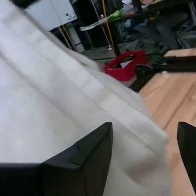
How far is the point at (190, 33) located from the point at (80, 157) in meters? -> 3.11 metres
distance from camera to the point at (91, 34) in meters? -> 5.05 metres
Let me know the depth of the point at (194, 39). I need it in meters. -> 2.53 metres
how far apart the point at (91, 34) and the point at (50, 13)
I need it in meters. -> 1.14 metres
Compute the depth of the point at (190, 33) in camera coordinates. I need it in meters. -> 2.59 metres
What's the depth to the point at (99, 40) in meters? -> 4.97 metres
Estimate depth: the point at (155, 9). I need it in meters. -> 1.91 metres
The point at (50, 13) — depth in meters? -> 4.55 metres
